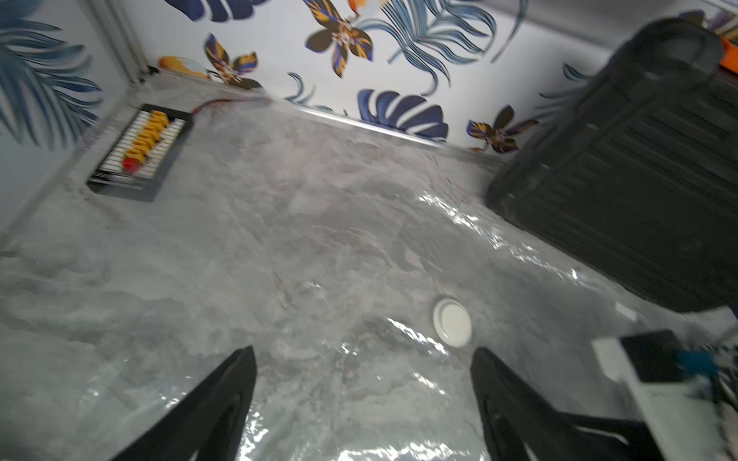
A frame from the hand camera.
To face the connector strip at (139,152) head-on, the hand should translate 312 mm left and 5 mm up.
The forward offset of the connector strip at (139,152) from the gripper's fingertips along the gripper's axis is 297 mm.
